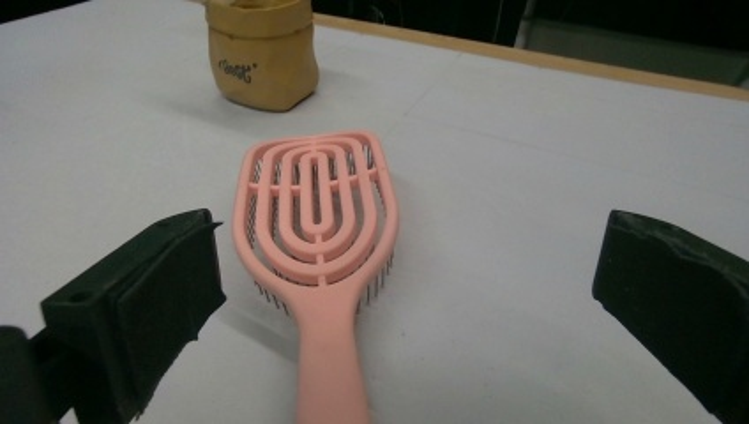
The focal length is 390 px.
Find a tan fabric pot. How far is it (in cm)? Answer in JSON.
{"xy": [260, 50], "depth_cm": 26.9}
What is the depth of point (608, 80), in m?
0.352
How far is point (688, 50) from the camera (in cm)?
129.8
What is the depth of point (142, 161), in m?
0.254
